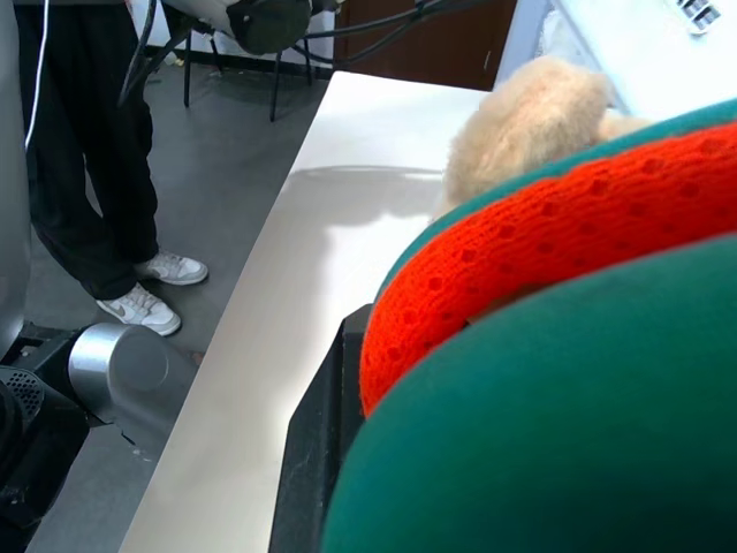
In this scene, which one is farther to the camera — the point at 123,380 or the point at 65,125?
the point at 65,125

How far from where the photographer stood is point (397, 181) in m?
0.43

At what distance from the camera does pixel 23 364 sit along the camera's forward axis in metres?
0.33

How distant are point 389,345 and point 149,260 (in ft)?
3.89

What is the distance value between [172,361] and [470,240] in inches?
16.08

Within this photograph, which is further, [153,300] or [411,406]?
[153,300]

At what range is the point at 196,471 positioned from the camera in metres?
0.23

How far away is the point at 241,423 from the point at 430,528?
21.7 centimetres

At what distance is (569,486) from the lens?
0.169 ft

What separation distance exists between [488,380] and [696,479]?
0.03 meters

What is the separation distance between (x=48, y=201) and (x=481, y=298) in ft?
3.39

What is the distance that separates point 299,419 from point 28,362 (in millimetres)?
347

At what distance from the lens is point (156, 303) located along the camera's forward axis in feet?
3.47

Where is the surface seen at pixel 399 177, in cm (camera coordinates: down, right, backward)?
(-9.5, 3.5, -43.8)

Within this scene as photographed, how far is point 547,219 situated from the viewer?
0.06 m

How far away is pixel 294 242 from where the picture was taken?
1.182ft

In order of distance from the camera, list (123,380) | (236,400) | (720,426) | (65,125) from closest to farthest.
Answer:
(720,426), (236,400), (123,380), (65,125)

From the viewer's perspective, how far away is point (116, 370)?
355mm

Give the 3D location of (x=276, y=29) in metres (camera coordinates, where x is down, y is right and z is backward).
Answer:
(-0.180, -0.062, -0.327)

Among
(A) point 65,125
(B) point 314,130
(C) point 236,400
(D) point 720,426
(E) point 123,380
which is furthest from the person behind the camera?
(A) point 65,125

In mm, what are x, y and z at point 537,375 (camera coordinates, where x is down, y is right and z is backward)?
(11, 20, -51)

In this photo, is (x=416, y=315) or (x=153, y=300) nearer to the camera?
(x=416, y=315)

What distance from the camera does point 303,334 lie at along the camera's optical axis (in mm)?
295
